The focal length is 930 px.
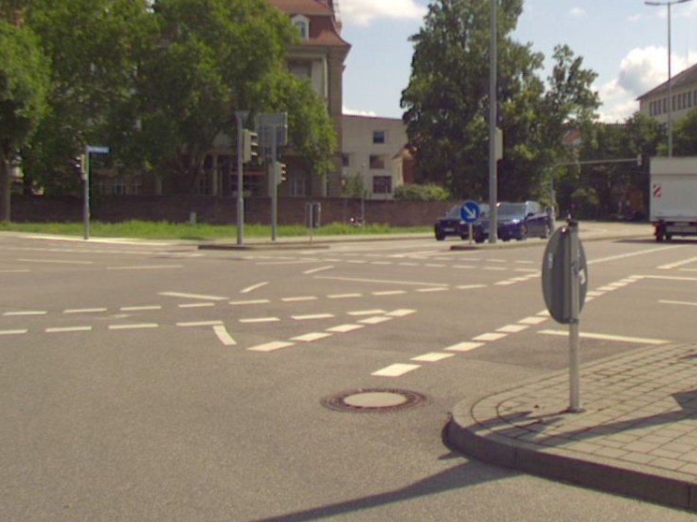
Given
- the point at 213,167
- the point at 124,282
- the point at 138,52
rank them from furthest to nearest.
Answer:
the point at 213,167 → the point at 138,52 → the point at 124,282

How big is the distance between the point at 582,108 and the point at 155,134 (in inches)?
1431

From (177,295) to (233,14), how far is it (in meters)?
51.3

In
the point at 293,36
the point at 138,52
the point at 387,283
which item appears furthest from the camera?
the point at 293,36

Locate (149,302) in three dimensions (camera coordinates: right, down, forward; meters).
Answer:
(-2.94, 0.58, 14.34)

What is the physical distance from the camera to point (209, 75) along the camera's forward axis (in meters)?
60.1

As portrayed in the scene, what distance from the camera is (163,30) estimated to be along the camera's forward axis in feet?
215

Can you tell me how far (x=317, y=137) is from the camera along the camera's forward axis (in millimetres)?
68160

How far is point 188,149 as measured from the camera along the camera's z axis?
68504 millimetres

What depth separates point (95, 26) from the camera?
6390 cm

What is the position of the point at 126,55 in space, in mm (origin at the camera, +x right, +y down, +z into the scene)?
(-14493, -13158, 61883)

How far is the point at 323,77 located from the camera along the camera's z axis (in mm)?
77459

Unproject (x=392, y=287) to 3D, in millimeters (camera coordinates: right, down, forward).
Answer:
(765, 425, 15546)

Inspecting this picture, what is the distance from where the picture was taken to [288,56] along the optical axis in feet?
222

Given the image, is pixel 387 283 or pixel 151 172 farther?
pixel 151 172

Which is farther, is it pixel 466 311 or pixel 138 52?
pixel 138 52

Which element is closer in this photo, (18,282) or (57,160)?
(18,282)

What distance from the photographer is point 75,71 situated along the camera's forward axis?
61919 millimetres

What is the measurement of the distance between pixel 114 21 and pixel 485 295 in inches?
2422

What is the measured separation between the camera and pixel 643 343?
929 cm

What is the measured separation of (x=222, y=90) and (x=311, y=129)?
694cm

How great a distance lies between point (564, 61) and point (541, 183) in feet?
35.1

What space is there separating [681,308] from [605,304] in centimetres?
100
